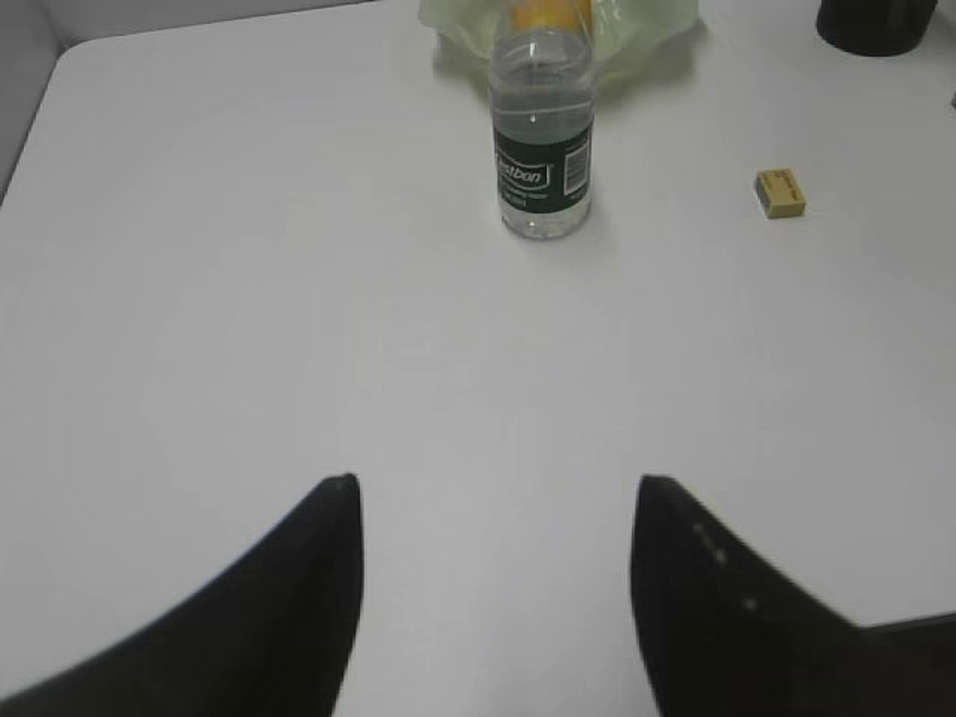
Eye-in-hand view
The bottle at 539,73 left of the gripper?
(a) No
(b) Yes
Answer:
(a)
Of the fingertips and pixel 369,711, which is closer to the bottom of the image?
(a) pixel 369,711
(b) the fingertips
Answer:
(a)
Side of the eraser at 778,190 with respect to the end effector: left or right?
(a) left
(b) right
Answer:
(b)
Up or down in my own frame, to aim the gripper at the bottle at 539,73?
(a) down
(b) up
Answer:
(b)
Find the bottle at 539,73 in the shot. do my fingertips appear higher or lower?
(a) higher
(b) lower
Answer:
(b)
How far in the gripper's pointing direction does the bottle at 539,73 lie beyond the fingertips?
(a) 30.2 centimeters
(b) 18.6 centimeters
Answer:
(a)
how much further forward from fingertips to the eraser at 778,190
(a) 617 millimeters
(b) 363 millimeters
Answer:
(b)
